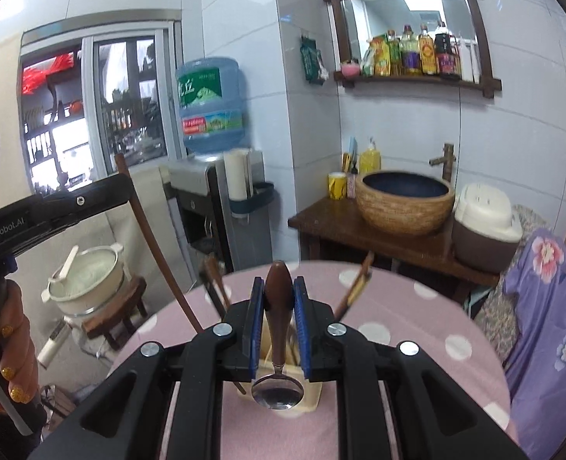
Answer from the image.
Between the cream plastic utensil holder at pixel x=314, y=399 and the pink dotted tablecloth at pixel x=414, y=322, which is further from where the shot was taken? pink dotted tablecloth
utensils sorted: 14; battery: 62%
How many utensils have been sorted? 14 utensils have been sorted.
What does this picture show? A black gripper reaches over a pink dotted table with a cream holder full of utensils, in a white-tiled room with a water dispenser and a wooden washstand.
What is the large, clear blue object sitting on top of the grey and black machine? It is a large water bottle on a water dispenser.
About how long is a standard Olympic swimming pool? An Olympic swimming pool is 50 metres long.
Estimate the camera's range to the spot at x=332, y=54. [millimetres] 913
What is the distance between the camera and the spot at x=333, y=119, in millimetres? 1035
